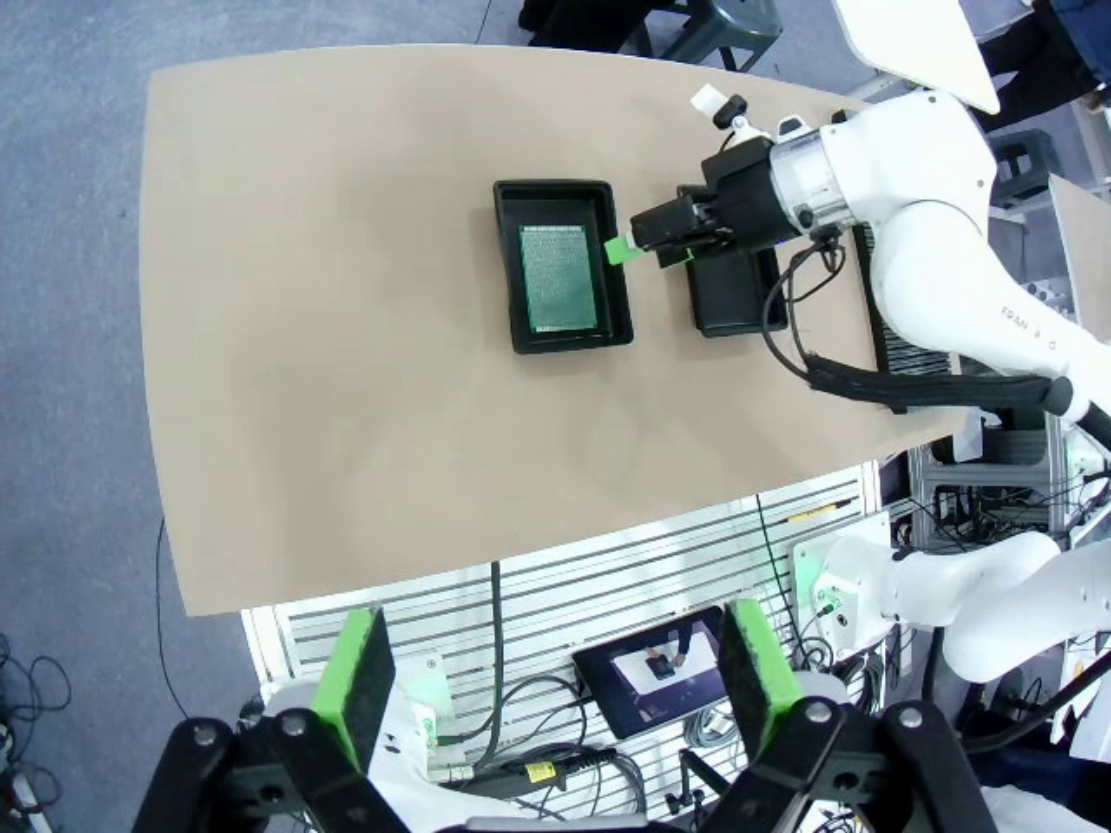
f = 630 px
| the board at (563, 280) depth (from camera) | 685 millimeters. |
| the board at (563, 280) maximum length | 119 millimeters. |
